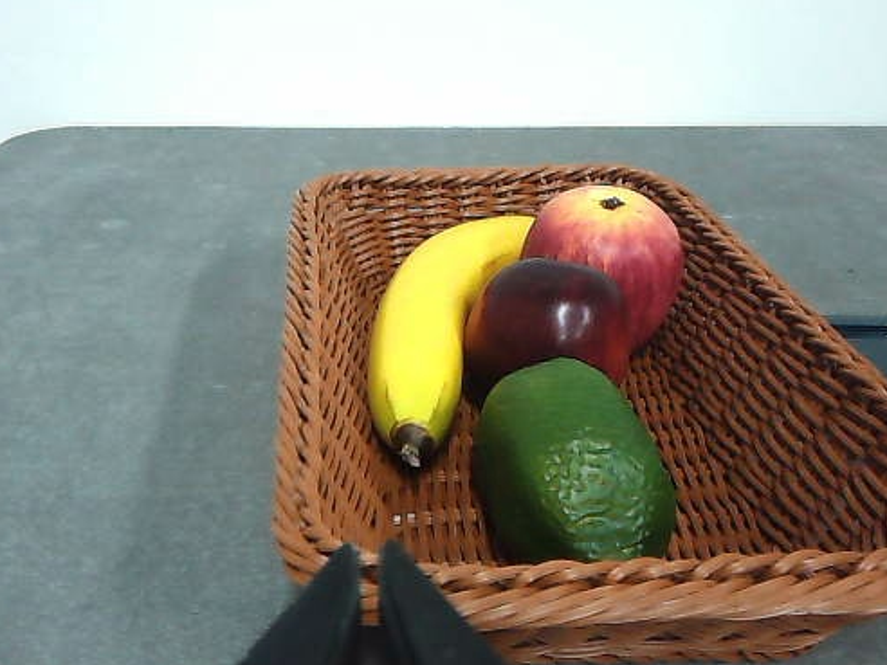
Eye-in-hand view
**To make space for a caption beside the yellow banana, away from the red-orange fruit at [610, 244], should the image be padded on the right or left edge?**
Left.

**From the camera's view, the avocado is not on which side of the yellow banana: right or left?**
Left.

